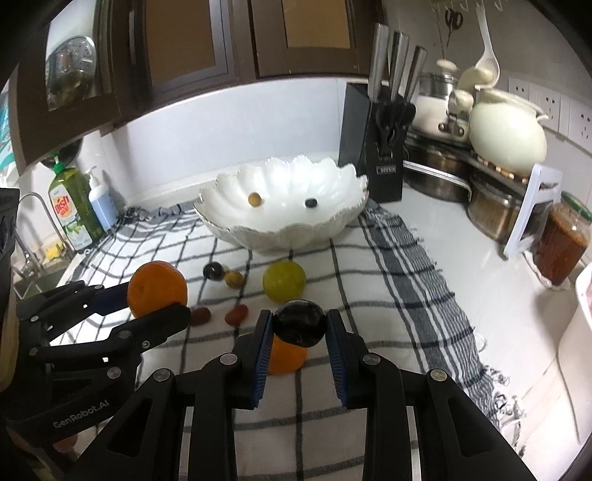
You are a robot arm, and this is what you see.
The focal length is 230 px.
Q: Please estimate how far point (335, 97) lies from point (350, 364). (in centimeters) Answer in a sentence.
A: Point (350, 364) lies at a distance from point (335, 97) of about 54.4 centimetres.
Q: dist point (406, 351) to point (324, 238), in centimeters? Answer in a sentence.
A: The estimated distance from point (324, 238) to point (406, 351) is 17.4 centimetres.
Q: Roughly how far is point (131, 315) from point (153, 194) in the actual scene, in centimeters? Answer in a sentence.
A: The distance from point (131, 315) to point (153, 194) is 35.6 centimetres.
